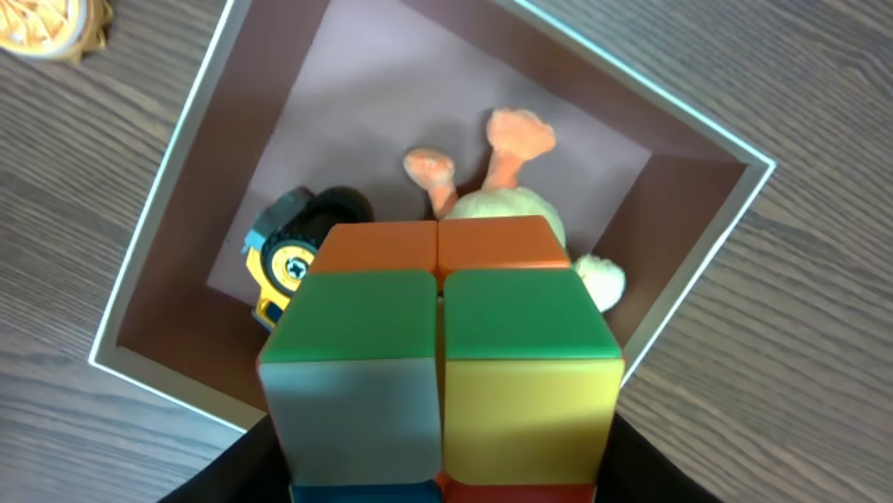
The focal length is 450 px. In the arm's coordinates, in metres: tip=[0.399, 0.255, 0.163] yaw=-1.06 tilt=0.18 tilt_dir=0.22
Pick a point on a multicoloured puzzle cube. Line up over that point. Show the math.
Multicoloured puzzle cube: at (440, 351)
Where the gripper would land: (441, 416)
Error right in the picture ~ -0.001 m
Error up in the picture ~ 0.027 m
Picture right, in the arm's axes = (cos(yaw), sin(yaw)) = (cos(-1.06), sin(-1.06)) = (0.489, -0.872)
Picture up, in the arm's axes = (-sin(yaw), cos(yaw)) = (0.872, 0.489)
Move = error right * picture right + error up * picture up = -0.001 * (0.489, -0.872) + 0.027 * (0.872, 0.489) = (0.023, 0.014) m
Goal = tip + move = (0.399, 0.255) + (0.023, 0.014) = (0.422, 0.269) m
Distance to move = sqrt(0.023**2 + 0.014**2) = 0.027 m
Lined up before moving (within 0.02 m)? 0.027 >= 0.02, so no
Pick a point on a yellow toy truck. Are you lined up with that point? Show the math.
Yellow toy truck: at (286, 252)
Where the gripper would land: (441, 416)
Error right in the picture ~ -0.060 m
Error up in the picture ~ 0.008 m
Picture right, in the arm's axes = (cos(yaw), sin(yaw)) = (cos(-1.06), sin(-1.06)) = (0.489, -0.872)
Picture up, in the arm's axes = (-sin(yaw), cos(yaw)) = (0.872, 0.489)
Move = error right * picture right + error up * picture up = -0.060 * (0.489, -0.872) + 0.008 * (0.872, 0.489) = (-0.022, 0.056) m
Goal = tip + move = (0.399, 0.255) + (-0.022, 0.056) = (0.377, 0.311) m
Distance to move = sqrt((-0.022)**2 + 0.056**2) = 0.060 m
Lined up (within 0.02 m)? 0.060 >= 0.02, so no
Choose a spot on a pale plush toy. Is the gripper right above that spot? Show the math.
Pale plush toy: at (503, 155)
Where the gripper would land: (441, 416)
Error right in the picture ~ 0.037 m
Error up in the picture ~ 0.047 m
Picture right, in the arm's axes = (cos(yaw), sin(yaw)) = (cos(-1.06), sin(-1.06)) = (0.489, -0.872)
Picture up, in the arm's axes = (-sin(yaw), cos(yaw)) = (0.872, 0.489)
Move = error right * picture right + error up * picture up = 0.037 * (0.489, -0.872) + 0.047 * (0.872, 0.489) = (0.059, -0.009) m
Goal = tip + move = (0.399, 0.255) + (0.059, -0.009) = (0.458, 0.246) m
Distance to move = sqrt(0.059**2 + (-0.009)**2) = 0.060 m
Lined up (within 0.02 m)? 0.060 >= 0.02, so no
